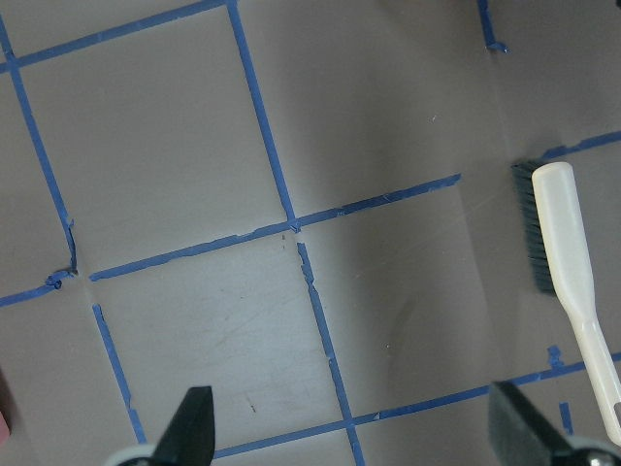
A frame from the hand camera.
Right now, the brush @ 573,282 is 0.361 metres from the gripper tips.
